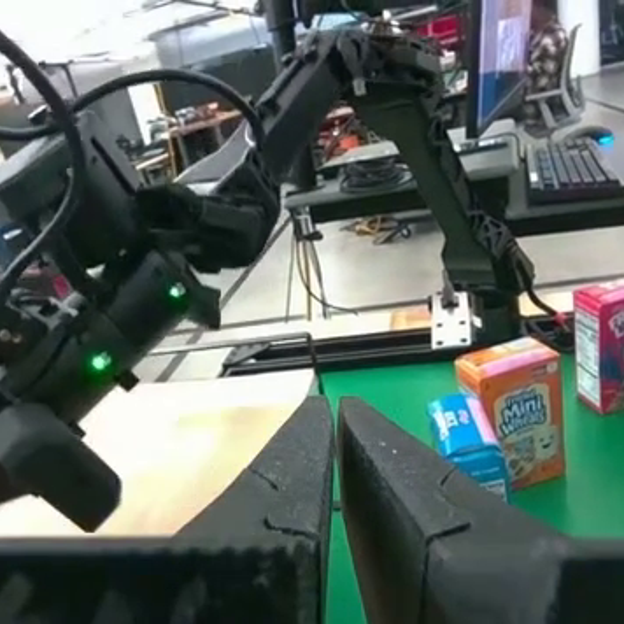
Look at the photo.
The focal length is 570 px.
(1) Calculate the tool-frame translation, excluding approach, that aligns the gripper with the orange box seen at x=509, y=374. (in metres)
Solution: 0.169 m right and 0.138 m down
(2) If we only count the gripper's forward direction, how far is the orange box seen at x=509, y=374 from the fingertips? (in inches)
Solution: around 12.3 in
